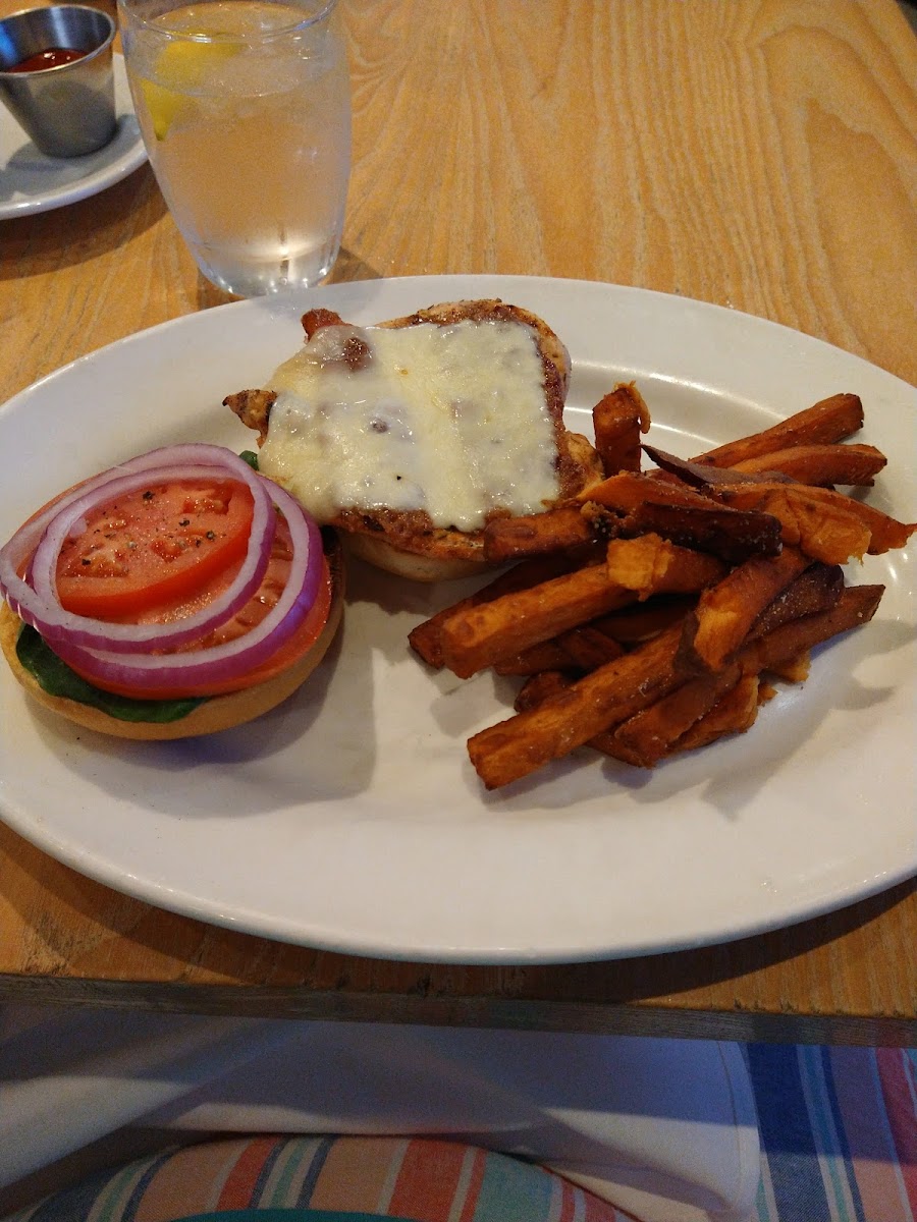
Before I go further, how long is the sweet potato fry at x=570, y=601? Approx. 8.3 centimetres
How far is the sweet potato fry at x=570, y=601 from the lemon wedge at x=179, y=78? Approx. 26.2 centimetres
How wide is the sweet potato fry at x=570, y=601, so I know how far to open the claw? Approx. 1.5 centimetres
